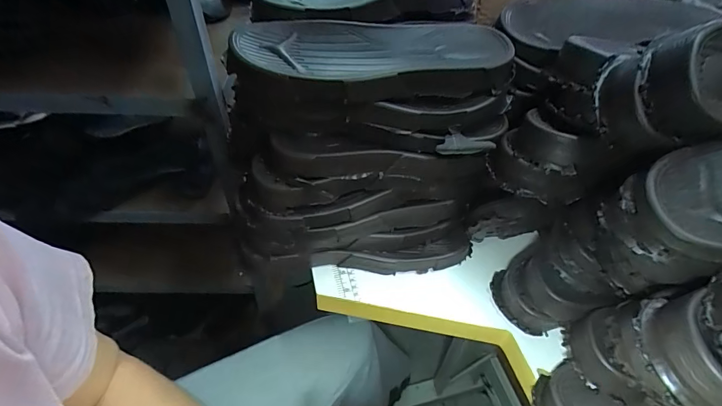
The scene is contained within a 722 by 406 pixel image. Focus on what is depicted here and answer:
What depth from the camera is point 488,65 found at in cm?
40.0

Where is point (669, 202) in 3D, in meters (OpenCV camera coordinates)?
(0.227, -0.001, 0.286)

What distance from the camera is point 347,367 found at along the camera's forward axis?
58.0 centimetres

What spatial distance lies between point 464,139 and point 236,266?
0.554 m

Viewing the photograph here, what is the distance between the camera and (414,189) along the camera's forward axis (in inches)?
17.92

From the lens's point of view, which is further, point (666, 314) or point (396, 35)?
point (396, 35)

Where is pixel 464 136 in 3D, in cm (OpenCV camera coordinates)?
(11.0, -7.1, 41.9)

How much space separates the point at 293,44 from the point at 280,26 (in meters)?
0.032

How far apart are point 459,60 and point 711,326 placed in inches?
11.84

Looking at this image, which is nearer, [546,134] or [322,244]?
[546,134]

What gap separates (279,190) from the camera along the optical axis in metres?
0.413

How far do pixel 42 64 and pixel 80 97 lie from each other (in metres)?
0.119

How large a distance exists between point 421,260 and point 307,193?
16.8cm

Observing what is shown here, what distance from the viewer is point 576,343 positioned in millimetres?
402

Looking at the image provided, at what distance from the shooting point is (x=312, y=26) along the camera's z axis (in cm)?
41.2

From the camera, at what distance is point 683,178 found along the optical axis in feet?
0.987

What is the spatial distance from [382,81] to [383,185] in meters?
0.117

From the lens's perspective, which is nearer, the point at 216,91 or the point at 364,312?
the point at 364,312

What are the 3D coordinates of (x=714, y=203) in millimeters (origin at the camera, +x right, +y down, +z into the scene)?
(266, 1, 292)

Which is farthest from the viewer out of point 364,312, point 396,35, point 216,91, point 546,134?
point 216,91

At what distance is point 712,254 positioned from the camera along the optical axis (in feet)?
0.878

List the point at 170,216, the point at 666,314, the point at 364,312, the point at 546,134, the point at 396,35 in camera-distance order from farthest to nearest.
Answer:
1. the point at 170,216
2. the point at 364,312
3. the point at 396,35
4. the point at 546,134
5. the point at 666,314

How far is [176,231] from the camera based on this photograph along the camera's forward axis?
0.726 meters
